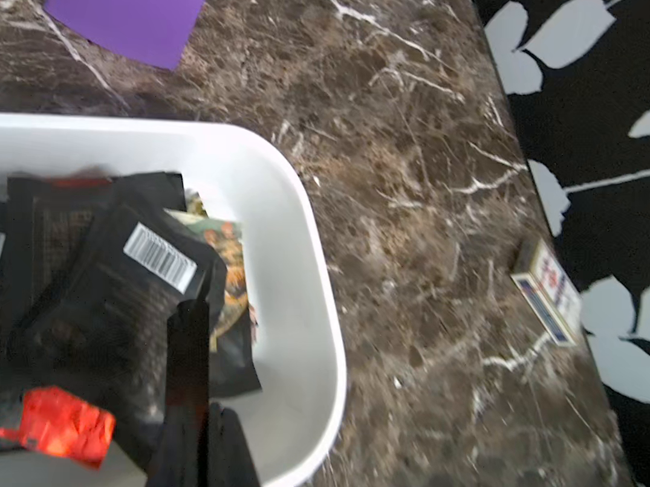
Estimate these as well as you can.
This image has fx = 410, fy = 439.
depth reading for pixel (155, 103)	9.9 inches
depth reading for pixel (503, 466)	16.3 inches
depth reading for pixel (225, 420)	3.4 inches
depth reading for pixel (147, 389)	6.7 inches
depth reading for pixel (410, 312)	15.0 inches
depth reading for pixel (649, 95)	23.2 inches
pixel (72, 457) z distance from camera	6.5 inches
